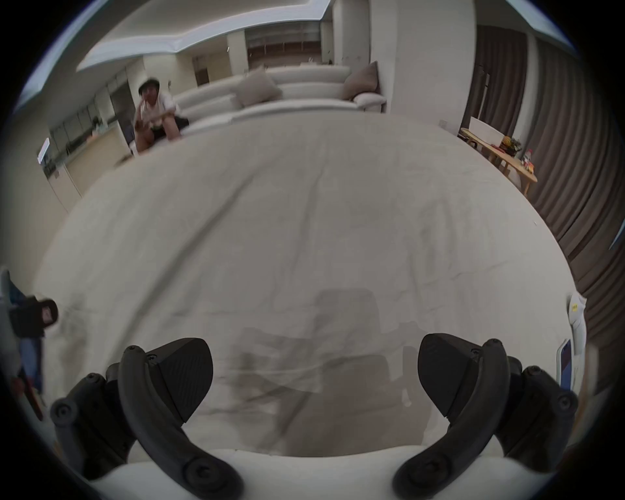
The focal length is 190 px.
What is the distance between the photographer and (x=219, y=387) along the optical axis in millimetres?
105

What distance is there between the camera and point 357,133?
15.67 inches

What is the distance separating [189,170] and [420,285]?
46.0 cm

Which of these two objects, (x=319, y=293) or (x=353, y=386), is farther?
(x=319, y=293)

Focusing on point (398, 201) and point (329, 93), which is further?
point (329, 93)

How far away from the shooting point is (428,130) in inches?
18.84

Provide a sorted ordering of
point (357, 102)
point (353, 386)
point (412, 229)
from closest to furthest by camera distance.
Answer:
1. point (353, 386)
2. point (412, 229)
3. point (357, 102)

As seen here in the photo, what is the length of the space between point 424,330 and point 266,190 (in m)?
0.250

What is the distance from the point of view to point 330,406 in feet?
0.327

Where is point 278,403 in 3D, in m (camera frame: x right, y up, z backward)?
(-0.024, -0.109, -0.101)

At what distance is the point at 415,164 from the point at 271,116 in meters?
0.565

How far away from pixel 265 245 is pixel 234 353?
0.109m

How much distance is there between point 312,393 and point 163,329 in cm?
14.6

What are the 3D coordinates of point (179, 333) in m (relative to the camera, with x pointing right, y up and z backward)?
(-0.120, -0.075, -0.130)

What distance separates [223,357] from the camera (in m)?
0.121

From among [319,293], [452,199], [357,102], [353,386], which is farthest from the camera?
[357,102]

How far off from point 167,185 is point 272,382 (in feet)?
1.329

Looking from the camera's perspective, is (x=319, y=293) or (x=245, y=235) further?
(x=245, y=235)

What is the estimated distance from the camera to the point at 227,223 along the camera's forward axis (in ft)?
0.692

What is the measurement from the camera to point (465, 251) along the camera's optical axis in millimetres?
173

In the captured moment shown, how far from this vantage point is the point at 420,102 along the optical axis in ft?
3.394

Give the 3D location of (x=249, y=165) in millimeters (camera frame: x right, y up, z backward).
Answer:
(-113, 154, -303)

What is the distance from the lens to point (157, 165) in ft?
1.308
